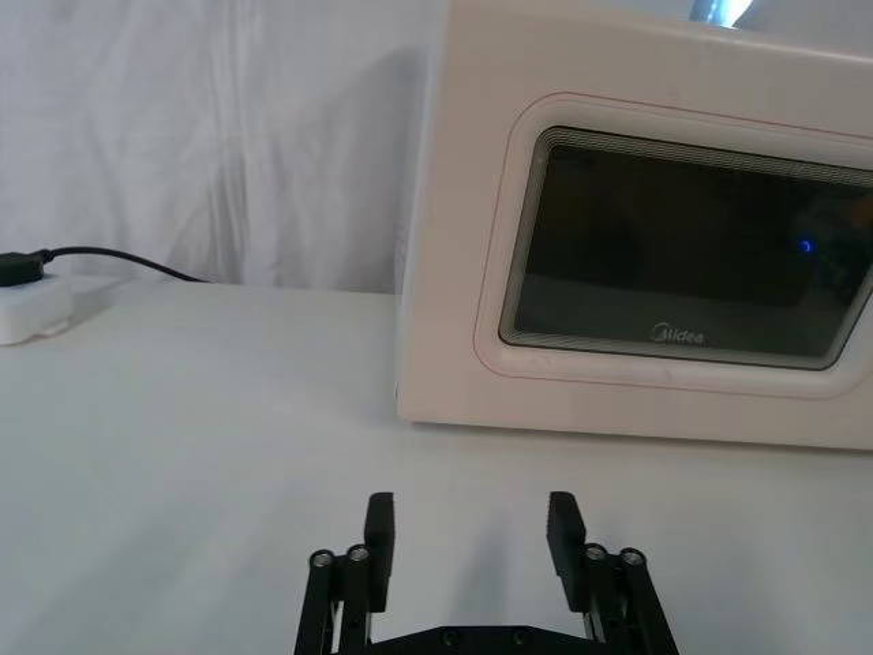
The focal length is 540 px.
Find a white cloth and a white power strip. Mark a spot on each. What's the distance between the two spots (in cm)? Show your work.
White cloth: pixel (223, 139), depth ≈ 53.5 cm
White power strip: pixel (37, 307), depth ≈ 39.3 cm
Difference in the image plane ≈ 19.0 cm
Depth difference = 53.5 - 39.3 = 14.2 cm
Straight-line distance = √(difference in the image plane² + depth difference²) = √(19.0² + 14.2²) = 23.7 cm
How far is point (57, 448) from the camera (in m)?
0.298
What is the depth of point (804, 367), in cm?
35.2
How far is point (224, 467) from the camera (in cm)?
30.0
